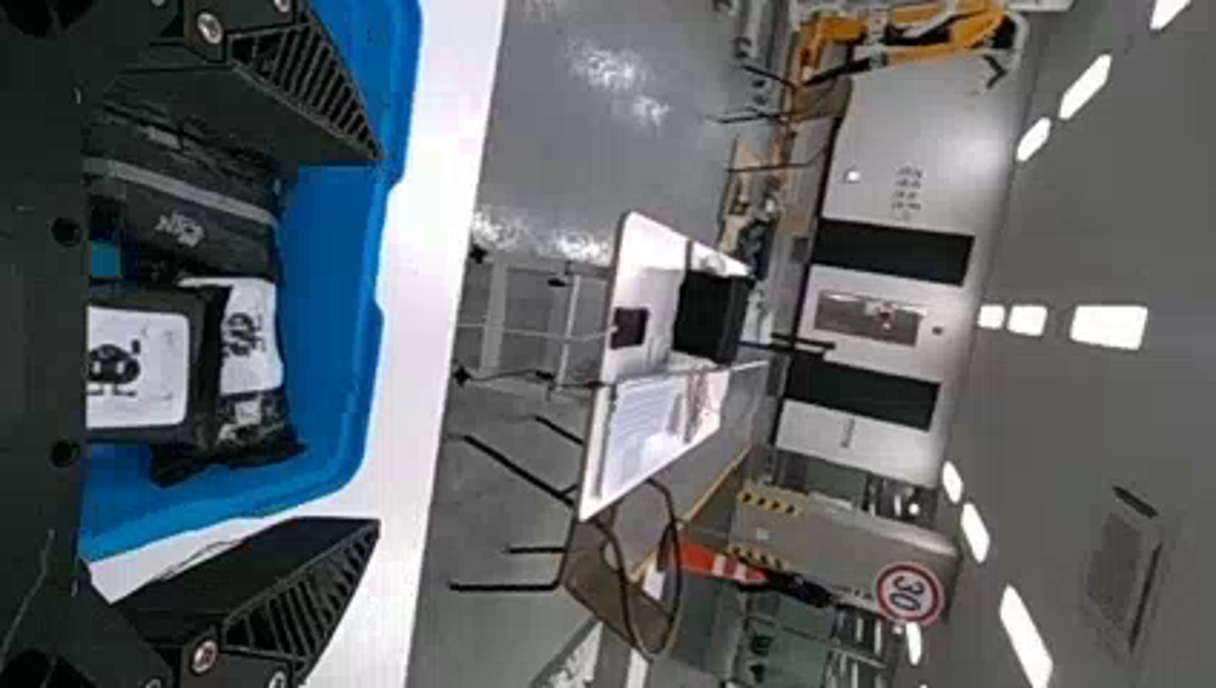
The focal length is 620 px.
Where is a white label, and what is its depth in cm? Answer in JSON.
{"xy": [136, 391], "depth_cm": 29.5}
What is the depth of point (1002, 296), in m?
7.522
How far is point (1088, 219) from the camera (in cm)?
525.7
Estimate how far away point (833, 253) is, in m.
8.904
